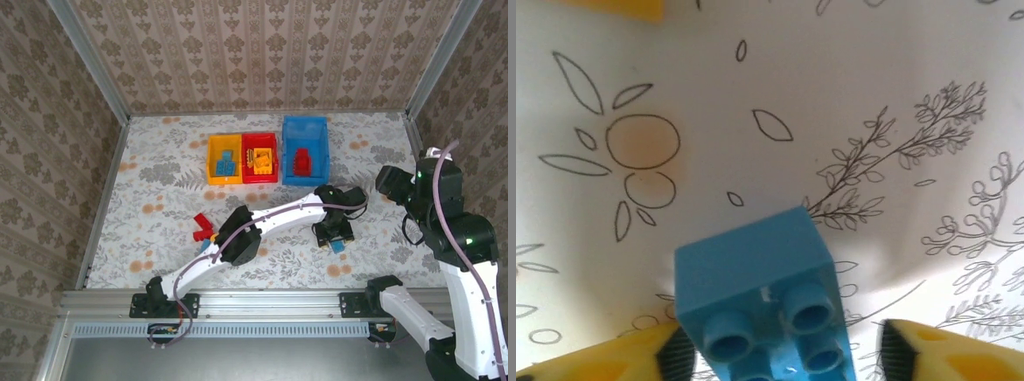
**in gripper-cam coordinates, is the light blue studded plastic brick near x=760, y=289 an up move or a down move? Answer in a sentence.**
Head up to aim at the light blue studded plastic brick near x=760, y=289.

